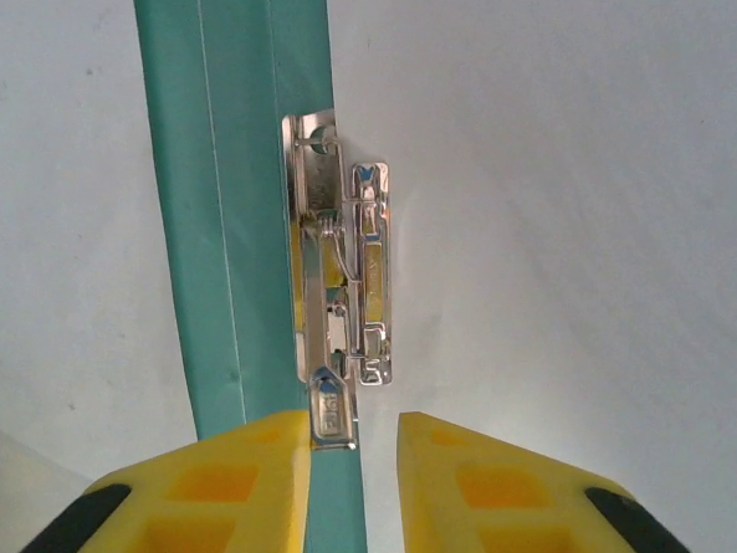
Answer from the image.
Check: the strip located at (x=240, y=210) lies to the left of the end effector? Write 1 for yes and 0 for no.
1

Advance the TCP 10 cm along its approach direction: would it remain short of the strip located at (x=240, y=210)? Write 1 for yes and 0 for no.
0

